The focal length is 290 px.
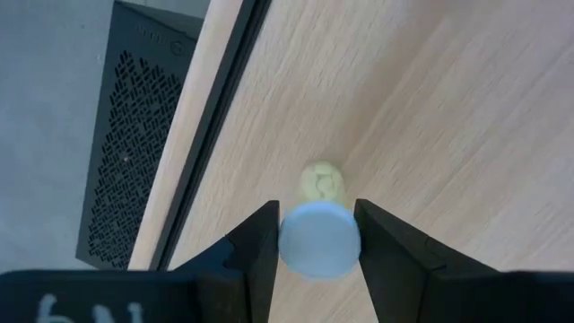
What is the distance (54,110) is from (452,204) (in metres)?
1.481

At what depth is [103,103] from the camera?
0.518m

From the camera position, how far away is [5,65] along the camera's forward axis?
113.1 cm

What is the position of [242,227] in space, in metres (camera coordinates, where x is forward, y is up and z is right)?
(0.081, -0.018, -0.013)

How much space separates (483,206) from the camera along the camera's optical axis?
0.133 m

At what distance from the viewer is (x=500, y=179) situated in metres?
0.128

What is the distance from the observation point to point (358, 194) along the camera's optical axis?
142 mm

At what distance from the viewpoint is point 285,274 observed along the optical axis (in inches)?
6.61

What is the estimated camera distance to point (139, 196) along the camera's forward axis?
1.913 ft

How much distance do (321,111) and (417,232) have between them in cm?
7.0

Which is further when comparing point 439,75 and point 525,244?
point 525,244

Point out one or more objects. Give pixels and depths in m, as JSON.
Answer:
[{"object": "greenish bottle", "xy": [320, 235], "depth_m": 0.091}, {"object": "black edge bar", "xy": [215, 117], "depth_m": 0.147}]

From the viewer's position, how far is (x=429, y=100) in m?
0.121

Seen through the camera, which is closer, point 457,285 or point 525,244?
point 457,285

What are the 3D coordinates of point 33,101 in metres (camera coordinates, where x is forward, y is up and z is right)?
(1.172, 0.249, -1.044)

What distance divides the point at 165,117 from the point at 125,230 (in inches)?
11.51

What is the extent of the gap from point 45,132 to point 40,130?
0.070 feet

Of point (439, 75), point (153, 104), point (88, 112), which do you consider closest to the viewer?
point (439, 75)
